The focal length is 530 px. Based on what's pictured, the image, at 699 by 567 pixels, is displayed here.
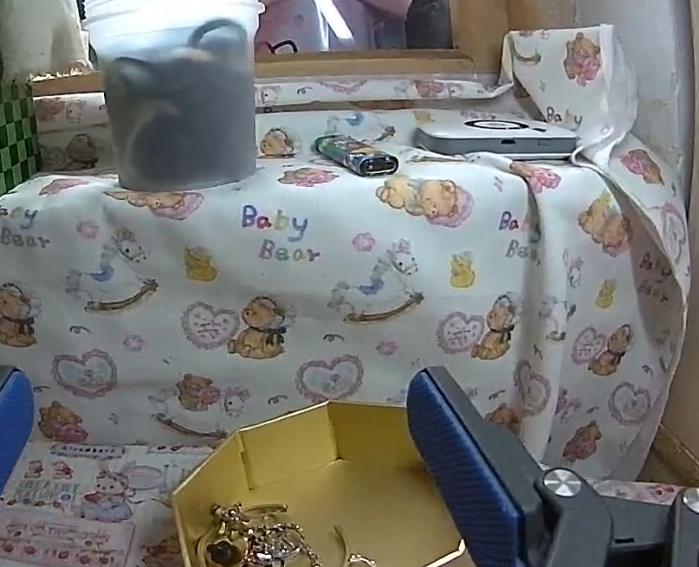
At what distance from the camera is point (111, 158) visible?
0.32m

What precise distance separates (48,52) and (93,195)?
9.2cm

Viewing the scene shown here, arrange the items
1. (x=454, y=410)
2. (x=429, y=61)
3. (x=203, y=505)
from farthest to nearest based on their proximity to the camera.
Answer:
(x=429, y=61) > (x=203, y=505) > (x=454, y=410)

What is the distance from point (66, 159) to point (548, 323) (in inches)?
12.47

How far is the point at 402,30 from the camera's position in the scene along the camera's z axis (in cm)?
44.8

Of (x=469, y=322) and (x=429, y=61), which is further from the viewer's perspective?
(x=429, y=61)

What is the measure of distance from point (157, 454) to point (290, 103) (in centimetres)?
23.4

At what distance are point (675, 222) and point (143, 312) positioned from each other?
29.9 cm

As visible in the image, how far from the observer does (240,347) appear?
0.884ft

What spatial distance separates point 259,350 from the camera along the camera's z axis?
0.892 ft

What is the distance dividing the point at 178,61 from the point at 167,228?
8.0cm

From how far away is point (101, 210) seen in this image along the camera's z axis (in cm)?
22.9

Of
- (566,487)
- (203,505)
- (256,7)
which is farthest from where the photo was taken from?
(256,7)

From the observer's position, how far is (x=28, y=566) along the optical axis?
18.2 centimetres

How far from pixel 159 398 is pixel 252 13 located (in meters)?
0.21

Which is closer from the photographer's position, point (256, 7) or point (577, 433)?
point (256, 7)

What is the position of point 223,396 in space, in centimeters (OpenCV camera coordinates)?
(-6.6, 6.2, 27.8)

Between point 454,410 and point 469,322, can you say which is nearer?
point 454,410

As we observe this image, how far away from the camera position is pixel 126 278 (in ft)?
0.80

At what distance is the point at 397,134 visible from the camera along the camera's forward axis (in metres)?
0.34

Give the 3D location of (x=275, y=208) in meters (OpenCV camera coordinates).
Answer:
(-0.034, -0.035, 0.241)

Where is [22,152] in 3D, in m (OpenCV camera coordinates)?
(-0.201, -0.080, 0.278)

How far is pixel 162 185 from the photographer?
0.812 feet
